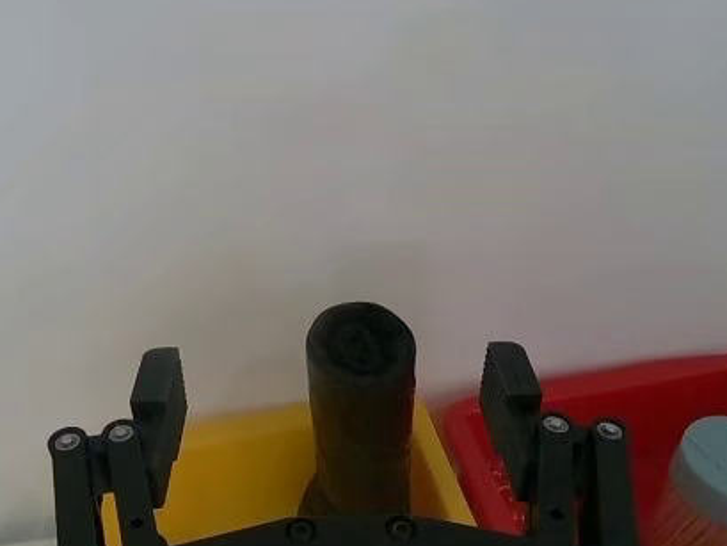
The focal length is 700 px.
How far does the black roll @ (361, 399) lie from the point of view of this shot? It's roughly 25.8 centimeters from the lens.
Is the distance from the camera to the surface at (150, 321) greater than the distance to the surface at (9, 111)? yes
Which is the closer of the two, the surface at (359, 342) or the surface at (599, 409)? The surface at (359, 342) is closer to the camera.
